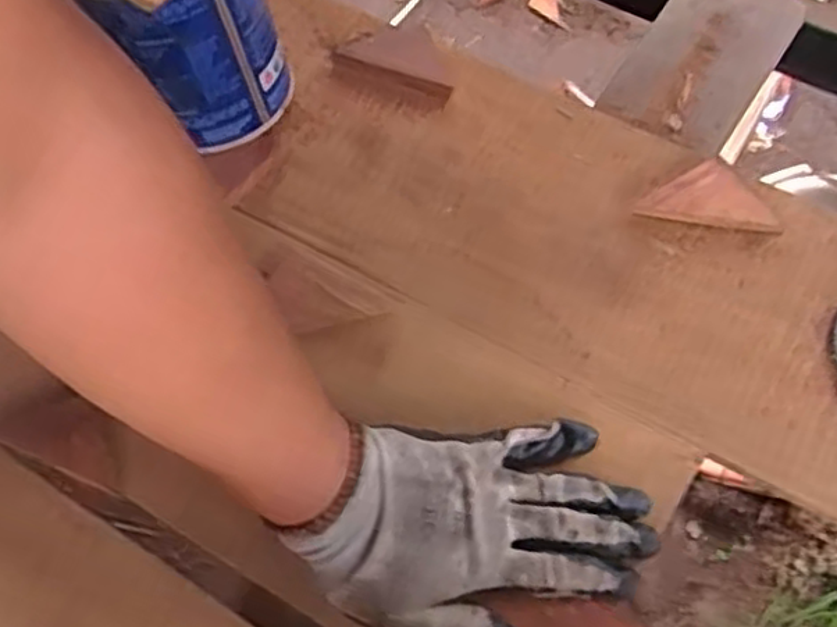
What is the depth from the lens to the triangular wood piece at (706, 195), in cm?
54.5
